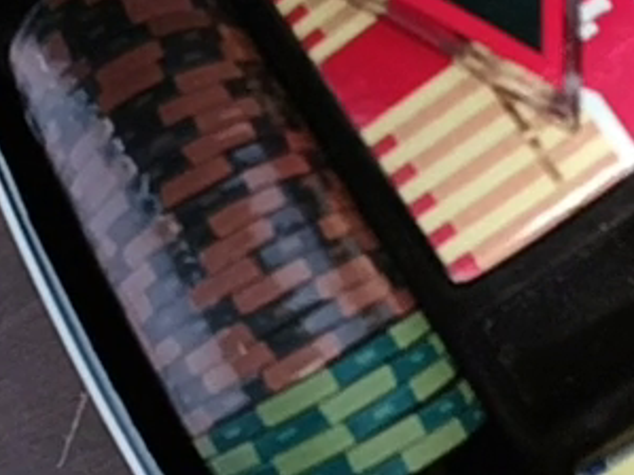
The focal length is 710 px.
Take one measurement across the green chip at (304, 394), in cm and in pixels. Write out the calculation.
True size ≈ 3.6 cm
Endpoints: (200, 455), (426, 325)
Size in the image = √((426 - 200)² + (455 - 325)²) = 261 px
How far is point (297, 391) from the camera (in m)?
0.085
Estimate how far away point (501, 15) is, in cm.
8.9
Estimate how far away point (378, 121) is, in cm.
10.4
